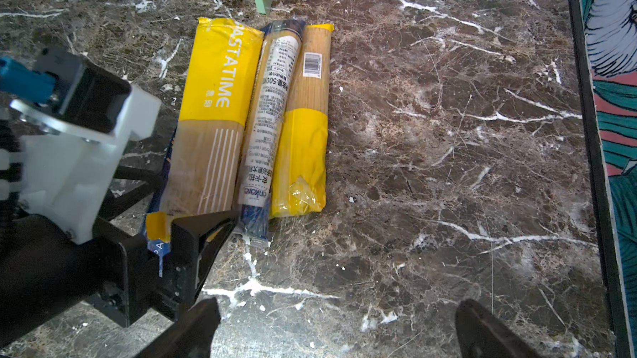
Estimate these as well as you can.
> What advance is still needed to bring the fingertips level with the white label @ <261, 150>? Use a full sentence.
Looking down the gripper's axis, the fingertips are behind the white label @ <261, 150> by 0.198 meters.
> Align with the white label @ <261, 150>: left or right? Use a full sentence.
To reach the white label @ <261, 150>, the hand has to go left.
